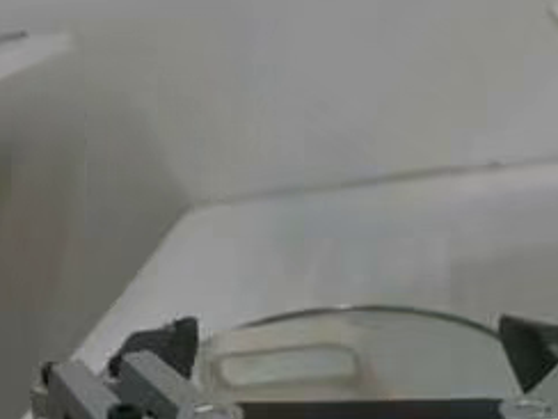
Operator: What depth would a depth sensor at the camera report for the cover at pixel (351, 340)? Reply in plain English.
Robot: Its depth is about 37.2 cm.
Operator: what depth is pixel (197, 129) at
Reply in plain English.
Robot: Estimated at 80.4 cm.
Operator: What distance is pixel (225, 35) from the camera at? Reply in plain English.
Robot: I'd estimate 76.2 cm.
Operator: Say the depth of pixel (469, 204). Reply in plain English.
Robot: Estimated at 67.4 cm.
